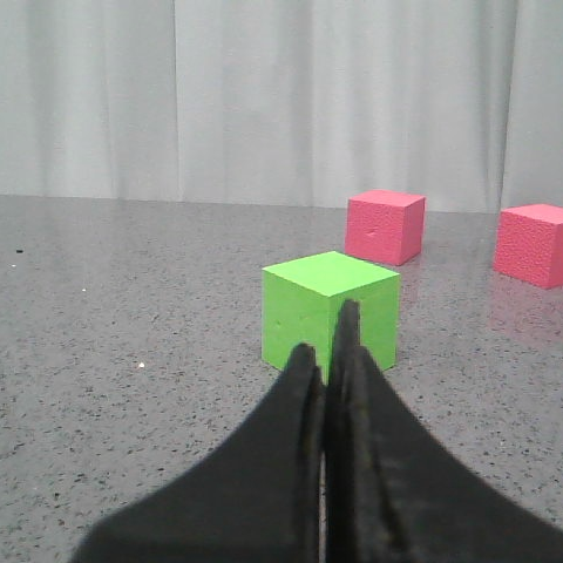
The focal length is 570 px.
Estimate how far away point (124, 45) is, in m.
0.735
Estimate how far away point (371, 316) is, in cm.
33.5
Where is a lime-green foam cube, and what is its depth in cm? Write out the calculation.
Position in the image: (305, 290)
Edges: (263, 315), (397, 317)
Size in pixels = √((397 − 263)² + (317 − 315)²) = 134 px
Actual size ≈ 8.1 cm
Depth = focal length × actual size / size in pixels = 570 × 8.1 / 134 = 34.5 cm
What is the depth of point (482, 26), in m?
0.736
